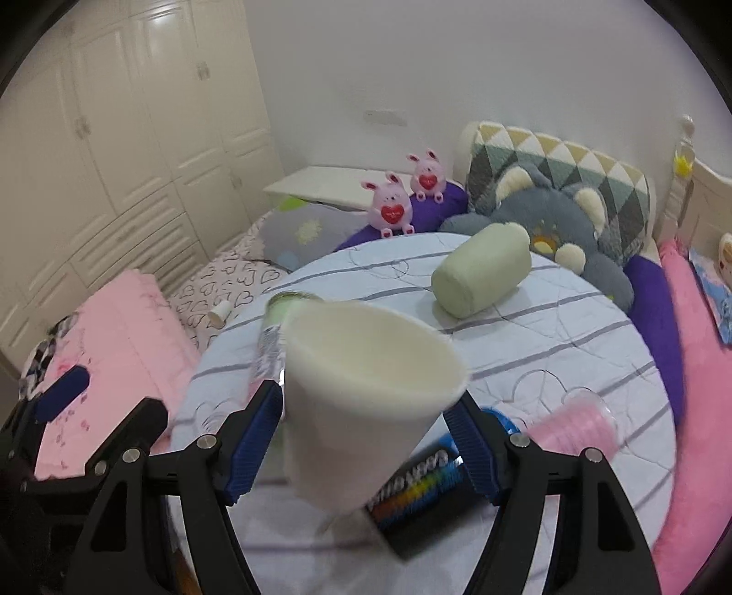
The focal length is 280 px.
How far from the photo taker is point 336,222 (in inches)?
39.81

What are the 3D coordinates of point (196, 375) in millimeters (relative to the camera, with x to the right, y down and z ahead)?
(-192, 72, 283)

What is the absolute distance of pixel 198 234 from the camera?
1.499 m

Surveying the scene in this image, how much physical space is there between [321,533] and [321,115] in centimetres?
169.3

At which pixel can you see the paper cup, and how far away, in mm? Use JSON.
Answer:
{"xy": [366, 394], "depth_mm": 84}

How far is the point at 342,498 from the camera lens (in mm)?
117

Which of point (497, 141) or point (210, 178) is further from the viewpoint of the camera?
point (210, 178)

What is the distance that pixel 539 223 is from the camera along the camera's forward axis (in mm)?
637

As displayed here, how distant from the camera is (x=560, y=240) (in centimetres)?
60.6

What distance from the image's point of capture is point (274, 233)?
3.692ft

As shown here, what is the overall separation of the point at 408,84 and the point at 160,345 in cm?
131.6

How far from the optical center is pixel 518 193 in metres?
0.671

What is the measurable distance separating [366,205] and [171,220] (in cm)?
117.3

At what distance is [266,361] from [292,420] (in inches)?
4.33

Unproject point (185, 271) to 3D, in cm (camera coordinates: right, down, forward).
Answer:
(-110.5, -26.6, 151.7)

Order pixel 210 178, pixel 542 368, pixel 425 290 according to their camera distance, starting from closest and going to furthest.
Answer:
1. pixel 542 368
2. pixel 425 290
3. pixel 210 178

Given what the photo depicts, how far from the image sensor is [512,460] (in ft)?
0.219

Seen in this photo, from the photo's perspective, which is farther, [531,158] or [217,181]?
[217,181]
